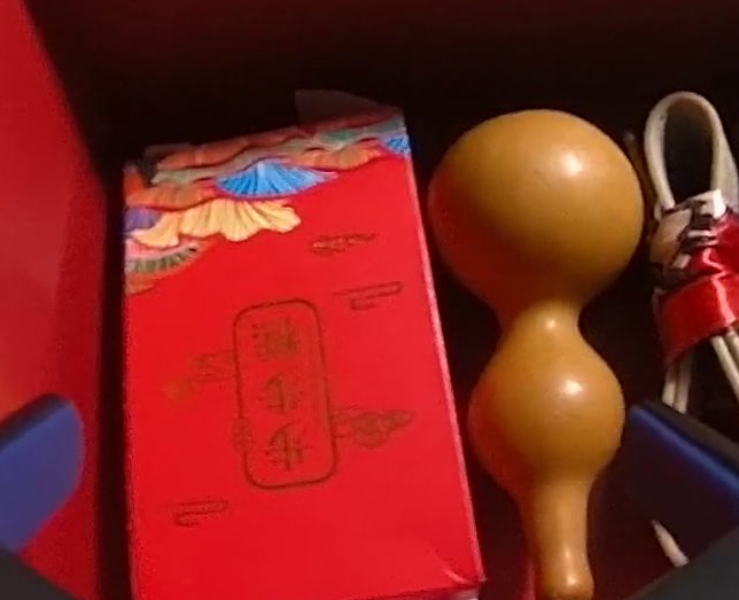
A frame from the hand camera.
Tell me if the point at (415, 483) is beyond 120mm from the camera. (yes/no) Yes
How much distance separates the camera from the point at (725, 277)? No need to be exact. The camera is 203mm from the point at (725, 277).
How far away does the point at (243, 306) sit from the point where this was shot? No need to be exact. The camera is 211mm from the point at (243, 306).
